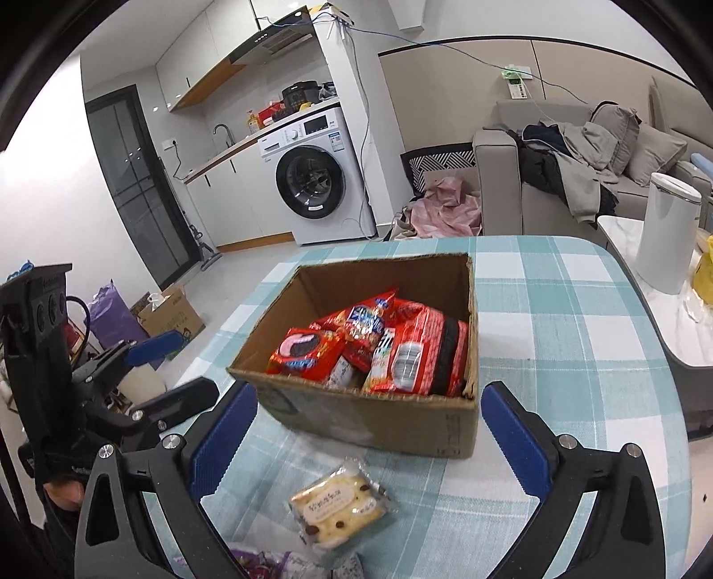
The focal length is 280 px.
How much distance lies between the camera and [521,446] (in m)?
0.07

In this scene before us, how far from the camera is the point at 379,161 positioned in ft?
4.87

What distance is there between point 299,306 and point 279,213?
7.120ft

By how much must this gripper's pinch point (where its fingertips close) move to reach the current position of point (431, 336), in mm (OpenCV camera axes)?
(43, -16, 61)

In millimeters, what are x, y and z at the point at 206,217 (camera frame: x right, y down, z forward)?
(-1881, -1052, 2639)

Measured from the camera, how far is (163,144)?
201.5cm

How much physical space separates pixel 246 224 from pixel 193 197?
0.91 metres

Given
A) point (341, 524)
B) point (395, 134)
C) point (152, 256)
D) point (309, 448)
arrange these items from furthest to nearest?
point (152, 256) > point (395, 134) > point (309, 448) > point (341, 524)

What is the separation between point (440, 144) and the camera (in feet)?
6.15

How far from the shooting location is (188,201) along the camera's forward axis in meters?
2.52

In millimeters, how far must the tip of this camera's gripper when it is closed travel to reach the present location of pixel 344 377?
151

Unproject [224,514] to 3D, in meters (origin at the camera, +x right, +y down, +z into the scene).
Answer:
(-0.163, 0.233, 0.211)

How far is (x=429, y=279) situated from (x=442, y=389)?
0.15m

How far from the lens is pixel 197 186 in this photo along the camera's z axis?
7.761ft

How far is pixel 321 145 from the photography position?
1.48 m

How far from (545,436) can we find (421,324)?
0.13 m

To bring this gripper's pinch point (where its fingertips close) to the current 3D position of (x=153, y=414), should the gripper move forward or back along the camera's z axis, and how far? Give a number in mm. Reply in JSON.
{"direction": "back", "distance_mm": 41}

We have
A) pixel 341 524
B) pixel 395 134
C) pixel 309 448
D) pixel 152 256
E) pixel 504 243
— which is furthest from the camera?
pixel 152 256

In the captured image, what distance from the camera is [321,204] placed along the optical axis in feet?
5.70

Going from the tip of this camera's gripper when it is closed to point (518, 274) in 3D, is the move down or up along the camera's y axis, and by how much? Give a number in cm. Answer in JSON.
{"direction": "up", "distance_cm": 9.3}

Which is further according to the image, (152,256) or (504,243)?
(152,256)

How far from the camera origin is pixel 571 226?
1016 millimetres

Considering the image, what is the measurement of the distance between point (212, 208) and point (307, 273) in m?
2.89

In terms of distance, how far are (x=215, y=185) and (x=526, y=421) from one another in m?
3.01

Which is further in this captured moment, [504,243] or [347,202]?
[347,202]

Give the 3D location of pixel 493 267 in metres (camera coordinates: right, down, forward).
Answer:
(0.216, -0.072, 0.436)

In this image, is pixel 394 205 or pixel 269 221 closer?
pixel 394 205
